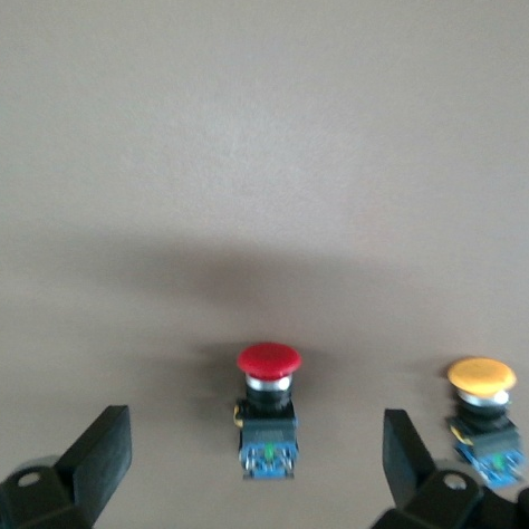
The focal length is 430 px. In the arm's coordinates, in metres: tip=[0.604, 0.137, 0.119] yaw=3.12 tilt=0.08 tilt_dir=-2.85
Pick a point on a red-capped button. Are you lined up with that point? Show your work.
Red-capped button: pixel (268, 362)
Going straight down, the gripper lands at: (256, 337)
Error right in the image ≈ 0.007 m
Error up in the image ≈ -0.010 m
Image right, in the arm's axes = (cos(yaw), sin(yaw)) = (cos(3.12), sin(3.12)) = (-1.000, 0.022)
Image up, in the arm's axes = (-sin(yaw), cos(yaw)) = (-0.022, -1.000)
Move = error right · image right + error up · image up = 0.007 · (-1.000, 0.022) + (-0.010) · (-0.022, -1.000) = (-0.007, 0.010) m
Goal = tip + move = (0.604, 0.137) + (-0.007, 0.010) = (0.597, 0.147) m
Distance to move = √((-0.007)² + 0.010²) = 0.012 m
Lined up (within 0.02 m)? 0.012 < 0.02, so yes
